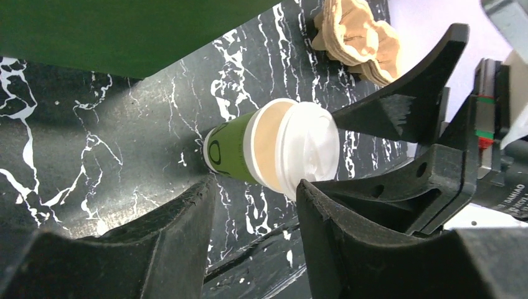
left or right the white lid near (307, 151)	right
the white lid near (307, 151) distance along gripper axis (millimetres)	57
